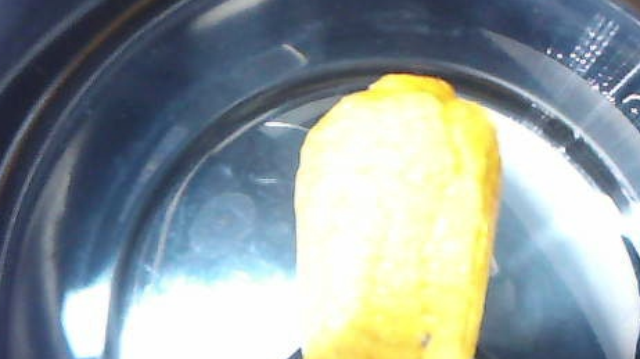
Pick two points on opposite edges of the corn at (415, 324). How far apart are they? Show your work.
Actual size ≈ 3.2 cm
Endpoints: (302, 324), (480, 324)
Apparent size = 480 - 302 = 178 px
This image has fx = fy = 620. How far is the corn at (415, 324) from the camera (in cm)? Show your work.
Distance from the camera = focal length * actual size / apparent size = 620 * 3.2 / 178 = 11.1 cm
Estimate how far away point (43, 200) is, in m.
0.138
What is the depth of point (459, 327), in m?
0.110
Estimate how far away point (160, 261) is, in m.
0.171
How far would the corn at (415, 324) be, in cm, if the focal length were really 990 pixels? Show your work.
Distance from the camera = focal length * actual size / apparent size = 990 * 3.2 / 178 = 17.8 cm
